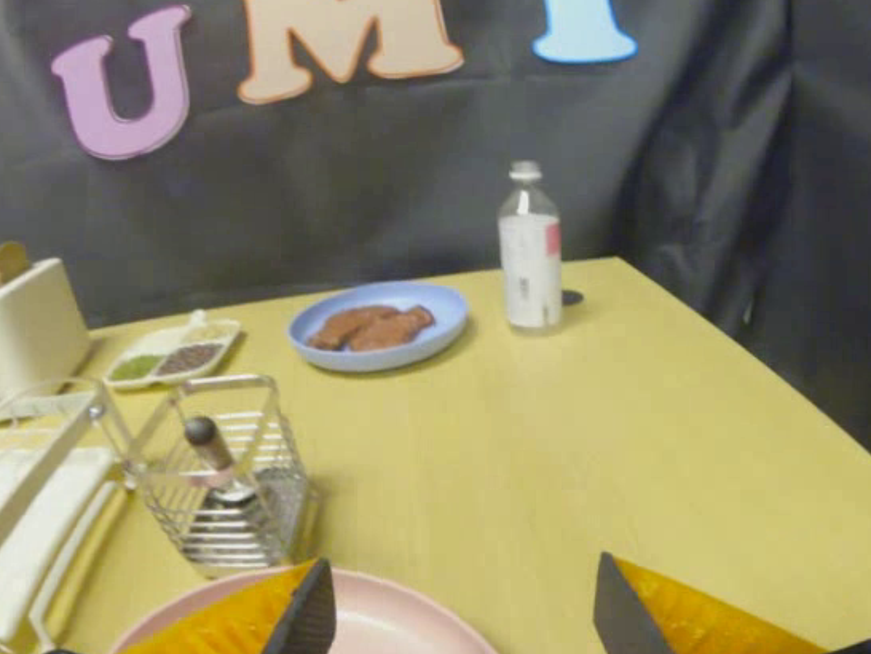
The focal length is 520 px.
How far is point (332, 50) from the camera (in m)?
0.650
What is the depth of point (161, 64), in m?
0.616
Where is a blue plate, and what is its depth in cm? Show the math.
Position in the image: (399, 295)
Endpoints: (291, 337), (467, 317)
Apparent span = √((467 − 291)² + (337 − 317)²) = 177 px
Actual span ≈ 20.9 cm
Distance from the camera = focal length × actual span ÷ apparent span = 520 × 20.9 ÷ 177 = 61.4 cm
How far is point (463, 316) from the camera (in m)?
0.563
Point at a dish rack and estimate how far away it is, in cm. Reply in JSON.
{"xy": [228, 538], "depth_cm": 27.8}
